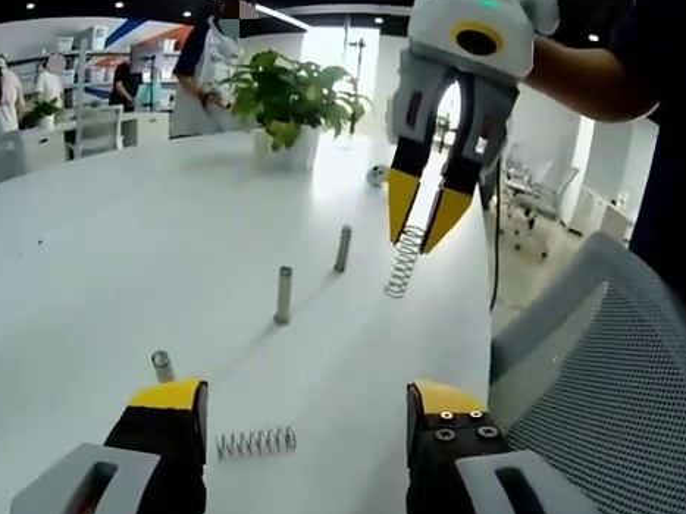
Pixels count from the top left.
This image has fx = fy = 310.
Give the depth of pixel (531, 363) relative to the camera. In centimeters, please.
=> 25.2 cm
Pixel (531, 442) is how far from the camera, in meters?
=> 0.183 m
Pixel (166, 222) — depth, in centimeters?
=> 42.1 cm
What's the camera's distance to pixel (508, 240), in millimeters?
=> 3151 mm
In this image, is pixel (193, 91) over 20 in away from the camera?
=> yes
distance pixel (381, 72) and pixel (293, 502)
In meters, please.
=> 5.184 m
